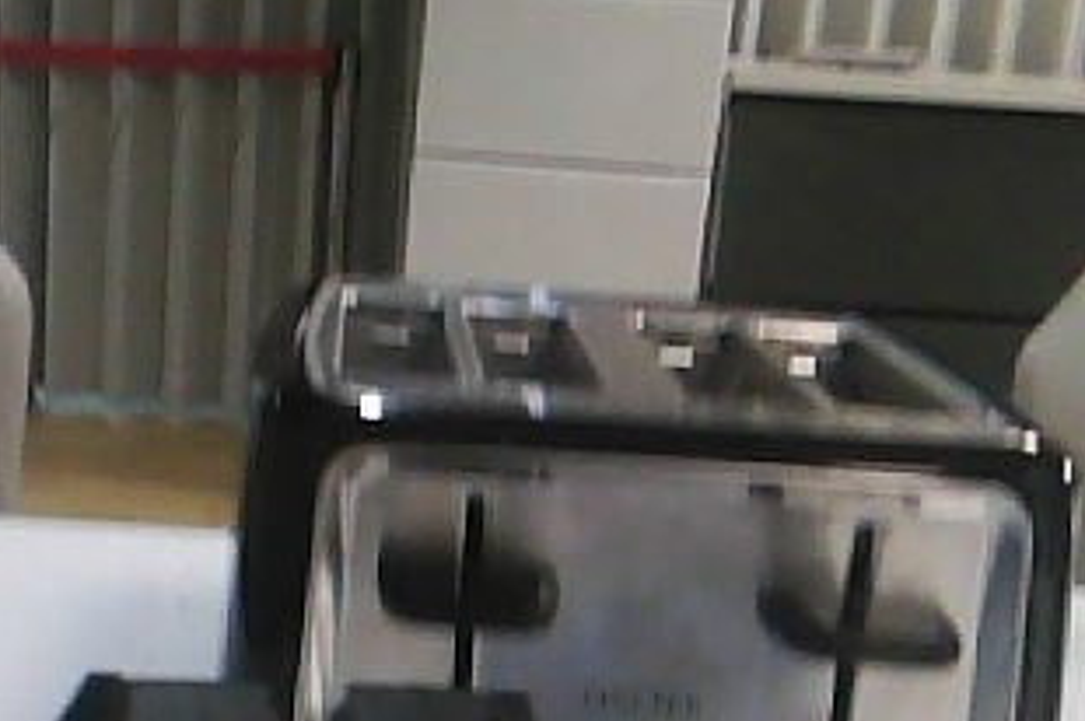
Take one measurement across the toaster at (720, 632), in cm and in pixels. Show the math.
True size ≈ 24.4 cm
Edges: (235, 591), (1057, 662)
Size in the image = √((1057 − 235)² + (662 − 591)²) = 825 px
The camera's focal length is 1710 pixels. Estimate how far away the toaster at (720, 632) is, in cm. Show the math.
Distance from the camera = focal length × true size / size in the image = 1710 × 24.4 / 825 = 50.6 cm
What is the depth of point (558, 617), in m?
0.514
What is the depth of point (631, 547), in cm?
50.8
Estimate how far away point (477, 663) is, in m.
0.517
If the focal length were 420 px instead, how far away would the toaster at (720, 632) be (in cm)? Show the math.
Distance from the camera = focal length × true size / size in the image = 420 × 24.4 / 825 = 12.4 cm
